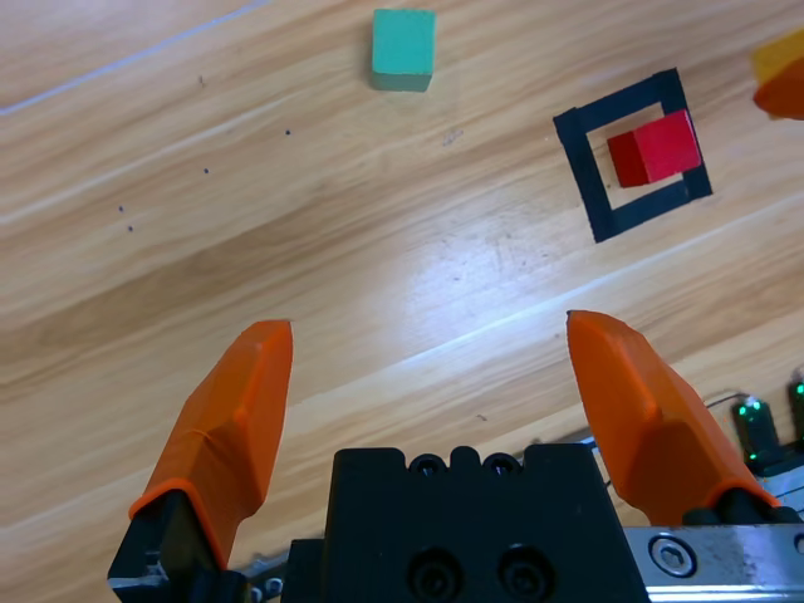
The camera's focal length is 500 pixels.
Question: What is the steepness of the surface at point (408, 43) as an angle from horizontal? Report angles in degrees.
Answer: 1

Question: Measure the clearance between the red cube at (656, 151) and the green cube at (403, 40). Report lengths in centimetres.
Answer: 14.1

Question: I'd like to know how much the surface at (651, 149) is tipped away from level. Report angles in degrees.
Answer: 1

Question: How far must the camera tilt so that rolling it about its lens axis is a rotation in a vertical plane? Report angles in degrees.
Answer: 81

